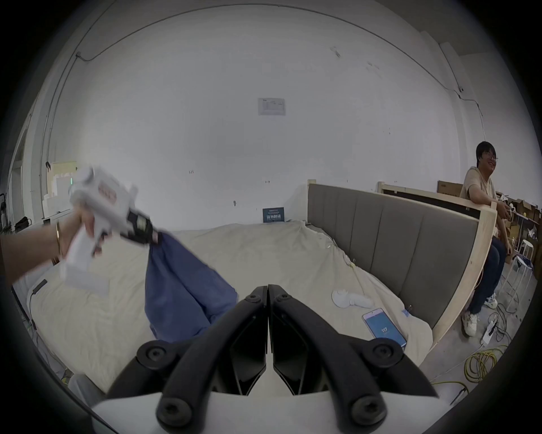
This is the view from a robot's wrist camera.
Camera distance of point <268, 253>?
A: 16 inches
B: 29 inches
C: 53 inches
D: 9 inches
B
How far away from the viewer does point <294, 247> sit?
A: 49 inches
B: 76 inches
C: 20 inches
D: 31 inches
D
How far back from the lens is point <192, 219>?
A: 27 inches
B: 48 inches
B
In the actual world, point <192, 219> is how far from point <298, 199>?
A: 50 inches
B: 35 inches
B
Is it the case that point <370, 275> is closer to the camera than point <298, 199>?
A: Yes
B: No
A
